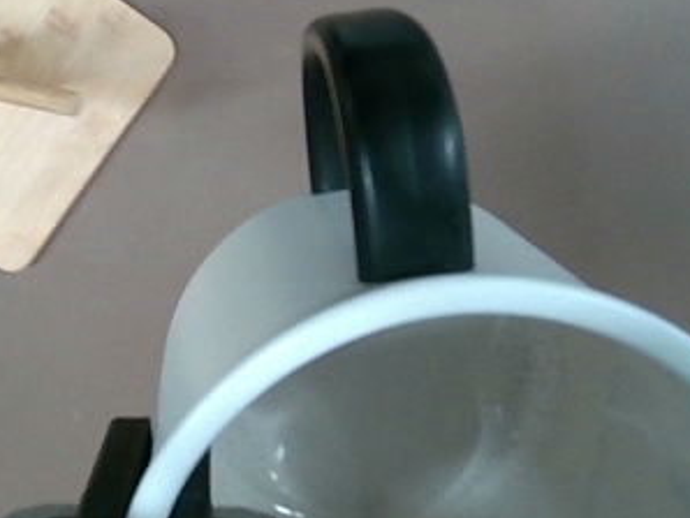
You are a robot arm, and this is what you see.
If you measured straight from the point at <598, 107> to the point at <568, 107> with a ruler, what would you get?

16 mm

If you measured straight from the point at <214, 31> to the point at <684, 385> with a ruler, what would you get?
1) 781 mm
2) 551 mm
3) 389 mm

3

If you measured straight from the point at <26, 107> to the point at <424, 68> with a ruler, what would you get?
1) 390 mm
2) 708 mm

1

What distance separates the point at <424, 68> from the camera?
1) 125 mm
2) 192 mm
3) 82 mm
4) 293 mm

1

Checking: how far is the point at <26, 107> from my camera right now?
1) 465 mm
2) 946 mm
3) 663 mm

1

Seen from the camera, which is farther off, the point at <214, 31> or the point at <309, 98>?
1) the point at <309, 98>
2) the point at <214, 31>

2

